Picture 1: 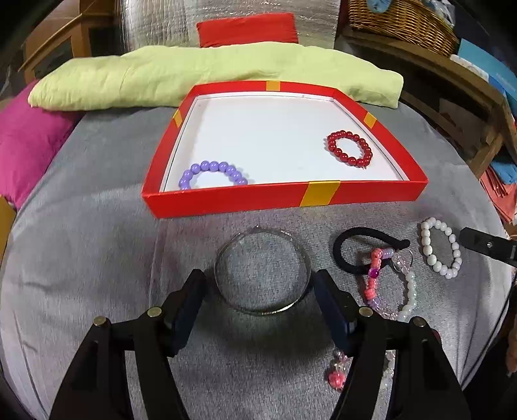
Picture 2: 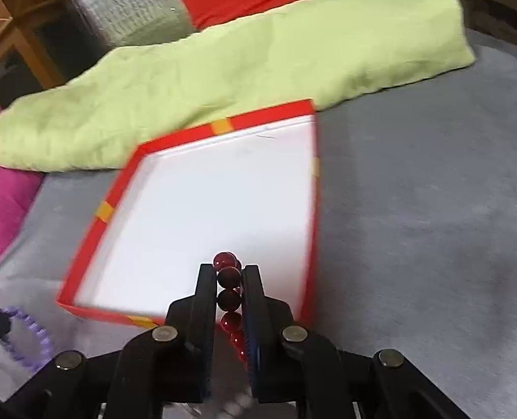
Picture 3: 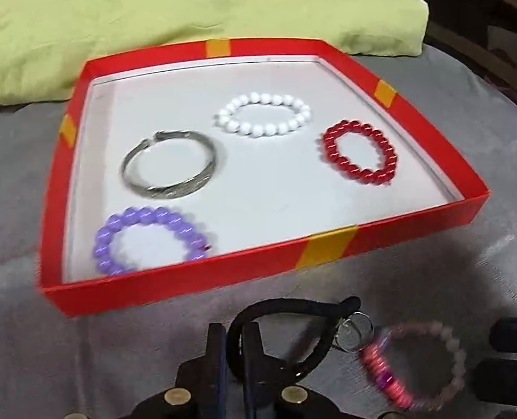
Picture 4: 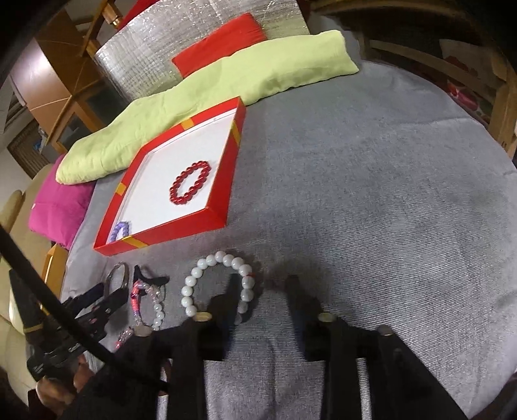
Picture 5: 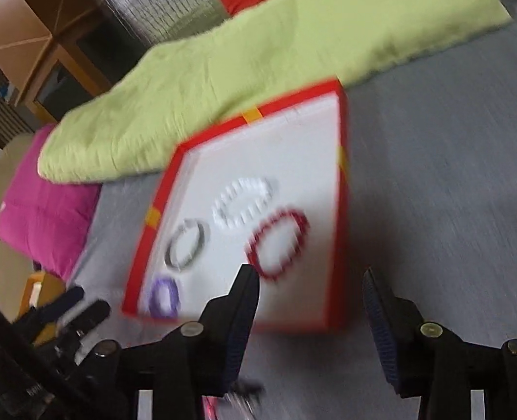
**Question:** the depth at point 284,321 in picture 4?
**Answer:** 12.1 cm.

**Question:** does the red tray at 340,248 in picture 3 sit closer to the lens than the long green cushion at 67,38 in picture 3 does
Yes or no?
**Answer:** Yes.

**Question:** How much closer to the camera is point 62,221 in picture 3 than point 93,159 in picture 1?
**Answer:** 3.8 cm.

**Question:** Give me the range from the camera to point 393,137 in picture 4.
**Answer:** 16.8 cm.

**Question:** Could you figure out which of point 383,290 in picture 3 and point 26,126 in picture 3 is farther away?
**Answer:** Point 26,126 in picture 3.

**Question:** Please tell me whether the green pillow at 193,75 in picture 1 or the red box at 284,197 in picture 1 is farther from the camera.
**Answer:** The green pillow.

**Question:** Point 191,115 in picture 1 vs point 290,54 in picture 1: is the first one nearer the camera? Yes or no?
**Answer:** Yes.

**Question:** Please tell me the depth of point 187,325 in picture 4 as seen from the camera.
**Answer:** 7.3 cm.

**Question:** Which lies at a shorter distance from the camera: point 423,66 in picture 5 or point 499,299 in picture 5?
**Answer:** Point 499,299 in picture 5.

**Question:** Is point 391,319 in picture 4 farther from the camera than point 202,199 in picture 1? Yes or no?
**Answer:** No.

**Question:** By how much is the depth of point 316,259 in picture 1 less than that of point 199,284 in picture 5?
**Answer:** 16.6 cm.

